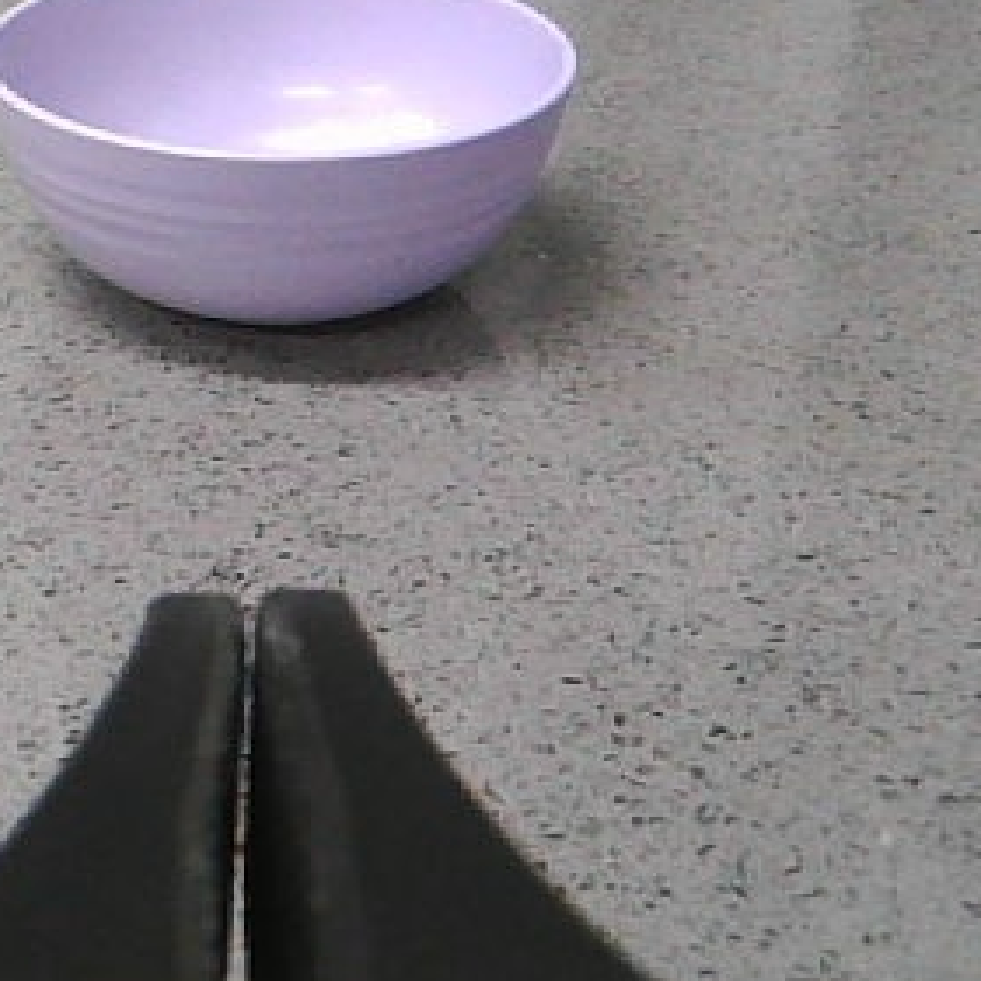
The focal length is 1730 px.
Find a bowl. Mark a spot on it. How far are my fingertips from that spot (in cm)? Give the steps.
Where the fingertips would meet: pixel (258, 719), depth ≈ 12.0 cm
Bowl: pixel (368, 78), depth ≈ 44.1 cm
Ahead = object depth - fingertip depth = 44.1 - 12.0 = 32.1 cm
Right of the fingertips ≈ 2.8 cm
Down from the fingertips ≈ -8.3 cm
Total distance = sqrt(ahead^2 + right^2 + down^2) = sqrt(32.1^2 + 2.8^2 + (-8.3)^2) = 33.3 cm
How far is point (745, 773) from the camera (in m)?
0.262
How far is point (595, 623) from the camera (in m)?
0.294
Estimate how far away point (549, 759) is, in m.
0.264
